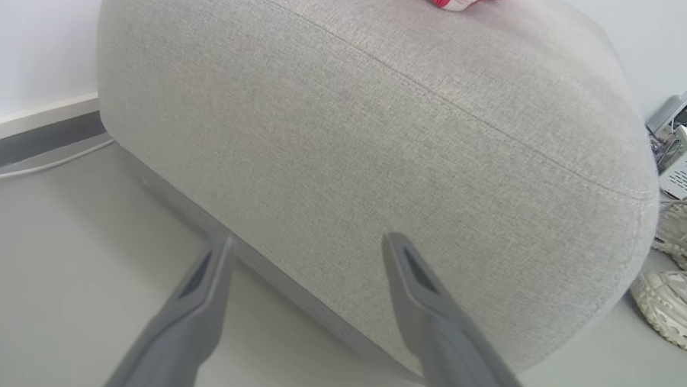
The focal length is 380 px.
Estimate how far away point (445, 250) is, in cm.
26.5
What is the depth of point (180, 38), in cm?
32.8
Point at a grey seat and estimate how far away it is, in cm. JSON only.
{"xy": [333, 114], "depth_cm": 27.5}
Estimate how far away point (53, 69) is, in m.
0.51
